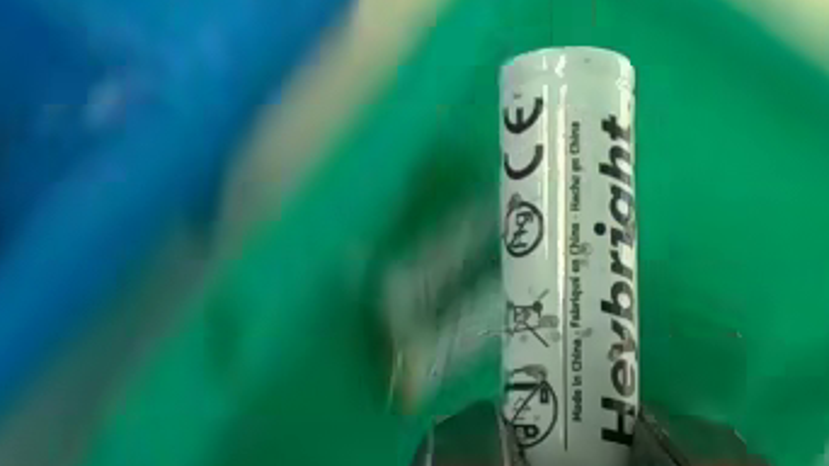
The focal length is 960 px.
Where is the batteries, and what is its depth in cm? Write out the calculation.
Pixel: (563, 270)
Opposite edges: (506, 294), (639, 292)
Size in the image = sqrt((639 - 506)^2 + (294 - 292)^2) = 133 px
Real size ≈ 1.4 cm
Depth = focal length * real size / size in the image = 960 * 1.4 / 133 = 10.1 cm
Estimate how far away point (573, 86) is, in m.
0.101
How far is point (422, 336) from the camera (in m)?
0.194
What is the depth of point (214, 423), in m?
0.126
